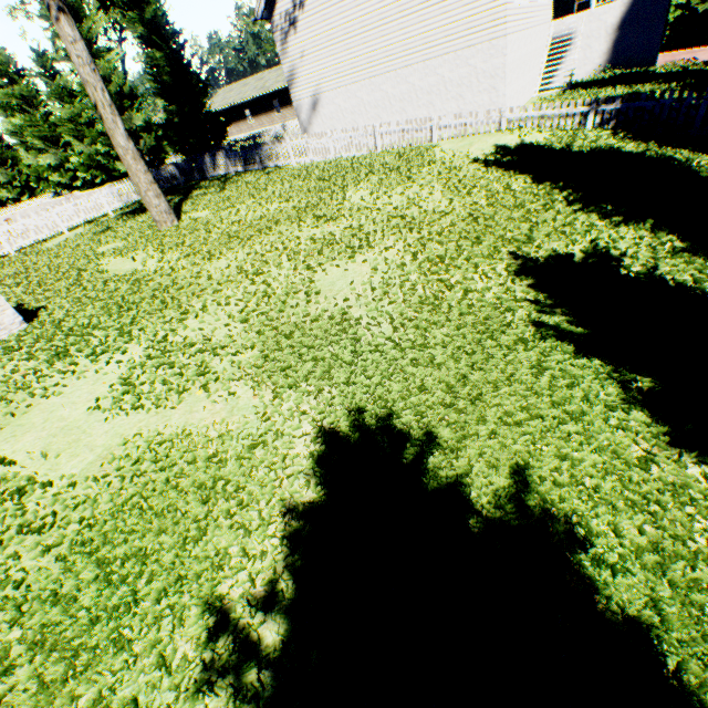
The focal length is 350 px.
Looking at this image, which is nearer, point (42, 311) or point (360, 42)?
point (42, 311)

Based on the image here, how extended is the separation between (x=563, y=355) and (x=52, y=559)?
5.95 m

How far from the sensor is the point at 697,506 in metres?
2.95

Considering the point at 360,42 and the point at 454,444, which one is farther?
the point at 360,42

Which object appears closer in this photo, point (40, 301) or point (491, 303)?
point (491, 303)

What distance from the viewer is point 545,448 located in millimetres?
3592

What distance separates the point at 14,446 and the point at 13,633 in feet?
8.90

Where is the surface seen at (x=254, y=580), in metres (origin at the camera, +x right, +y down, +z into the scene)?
(-0.85, 1.94, 3.04)

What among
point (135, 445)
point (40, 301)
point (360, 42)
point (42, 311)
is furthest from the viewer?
point (360, 42)

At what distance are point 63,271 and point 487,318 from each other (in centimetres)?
1312

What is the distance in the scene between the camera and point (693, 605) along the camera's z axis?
2484 millimetres

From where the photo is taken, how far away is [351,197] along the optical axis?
34.3 ft

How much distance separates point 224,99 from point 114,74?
2463 cm

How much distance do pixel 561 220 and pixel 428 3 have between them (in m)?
12.0

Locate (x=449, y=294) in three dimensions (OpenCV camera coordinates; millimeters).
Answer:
(1528, -945, 5652)

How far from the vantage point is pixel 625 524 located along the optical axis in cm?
297

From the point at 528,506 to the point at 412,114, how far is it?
1737 cm

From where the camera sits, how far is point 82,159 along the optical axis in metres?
31.4

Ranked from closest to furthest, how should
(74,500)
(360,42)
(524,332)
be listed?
(74,500), (524,332), (360,42)

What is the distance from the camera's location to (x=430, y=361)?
185 inches

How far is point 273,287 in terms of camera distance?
23.0 ft

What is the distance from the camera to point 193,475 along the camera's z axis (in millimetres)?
3924

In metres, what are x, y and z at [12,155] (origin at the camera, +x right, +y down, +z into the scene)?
(-36.91, -21.47, 38.28)
